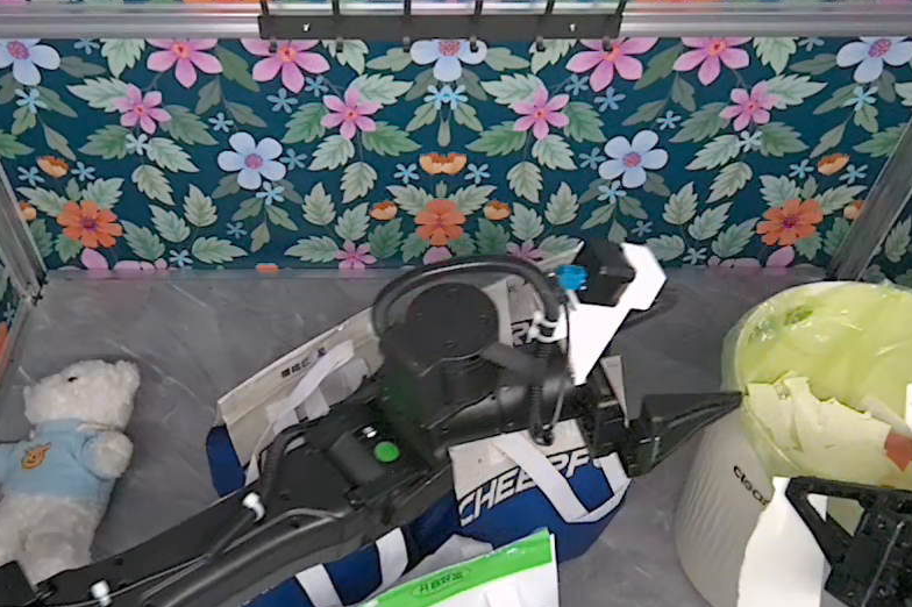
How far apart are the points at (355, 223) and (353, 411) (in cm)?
66.4
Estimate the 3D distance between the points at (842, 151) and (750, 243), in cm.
17.1
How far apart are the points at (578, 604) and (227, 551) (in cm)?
56.3
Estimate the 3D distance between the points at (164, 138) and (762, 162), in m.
0.780
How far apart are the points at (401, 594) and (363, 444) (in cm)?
18.0
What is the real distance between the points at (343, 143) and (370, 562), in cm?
57.6
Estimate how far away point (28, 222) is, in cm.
120.1
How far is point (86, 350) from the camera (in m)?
1.147
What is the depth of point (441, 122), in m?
1.078
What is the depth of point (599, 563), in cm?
95.6
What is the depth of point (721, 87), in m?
1.041
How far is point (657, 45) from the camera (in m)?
0.998
